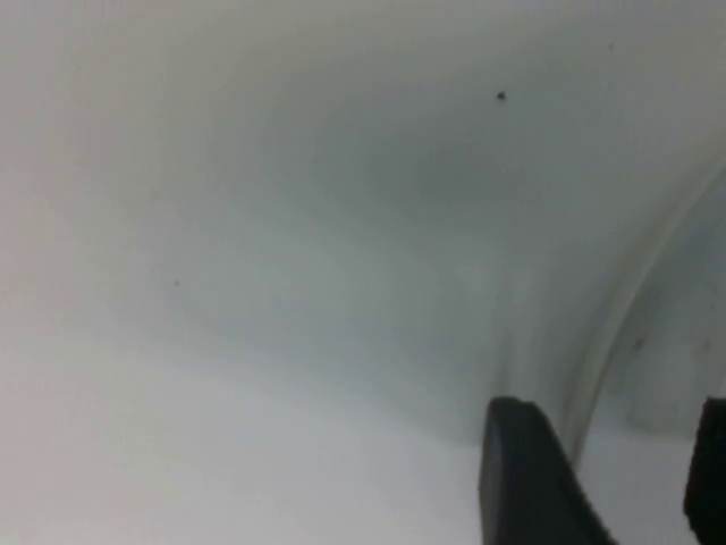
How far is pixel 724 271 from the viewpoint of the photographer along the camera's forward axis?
13.5 centimetres

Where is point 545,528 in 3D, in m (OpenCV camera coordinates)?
(0.020, 0.026, 0.073)

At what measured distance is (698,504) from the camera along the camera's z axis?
114 millimetres

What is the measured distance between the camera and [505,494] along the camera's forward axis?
0.080 meters

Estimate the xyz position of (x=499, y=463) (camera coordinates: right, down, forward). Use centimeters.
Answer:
(1.8, 2.3, 8.8)

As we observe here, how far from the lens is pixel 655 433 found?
5.40 inches

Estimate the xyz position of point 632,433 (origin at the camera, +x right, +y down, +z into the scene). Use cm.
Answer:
(5.4, 3.0, 13.7)

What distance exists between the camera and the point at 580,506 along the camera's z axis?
7.8cm

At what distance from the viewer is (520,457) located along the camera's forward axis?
8.8cm

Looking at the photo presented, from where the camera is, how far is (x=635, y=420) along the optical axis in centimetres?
13.7

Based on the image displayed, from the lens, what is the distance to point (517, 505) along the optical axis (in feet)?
0.254

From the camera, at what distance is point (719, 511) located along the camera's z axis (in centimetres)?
10.8
